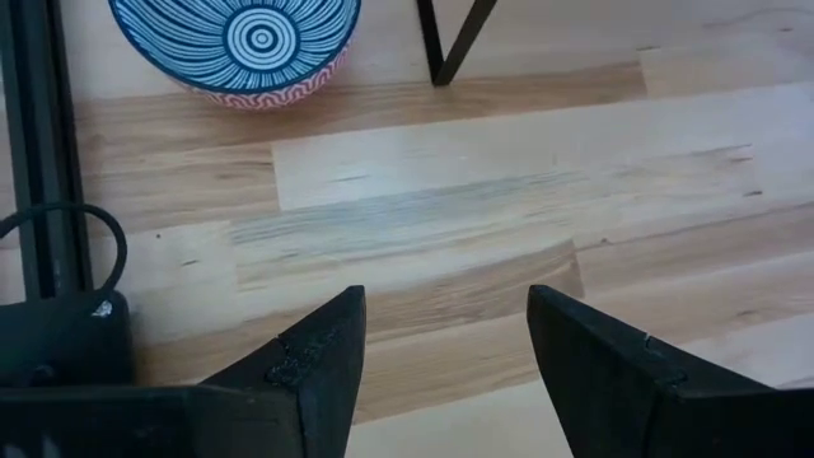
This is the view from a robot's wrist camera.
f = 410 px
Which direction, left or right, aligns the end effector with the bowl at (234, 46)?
Easy: left.
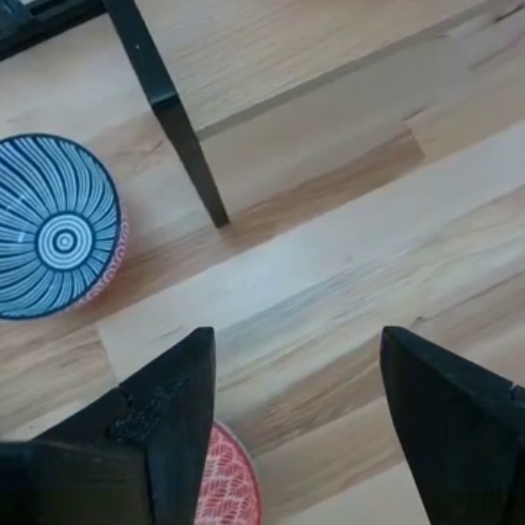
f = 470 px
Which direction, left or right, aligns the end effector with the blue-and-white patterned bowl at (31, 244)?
Easy: left.
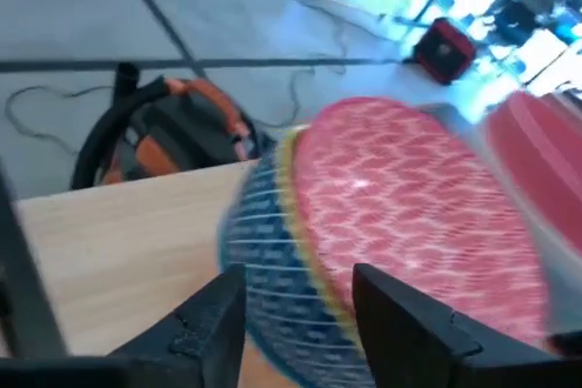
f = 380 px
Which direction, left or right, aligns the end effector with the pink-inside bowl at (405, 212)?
Easy: right.
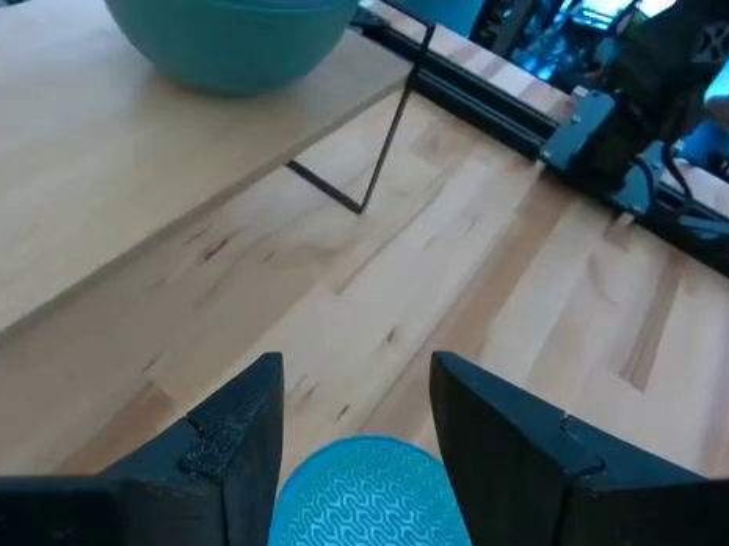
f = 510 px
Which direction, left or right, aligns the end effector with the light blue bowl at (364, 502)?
Easy: right.
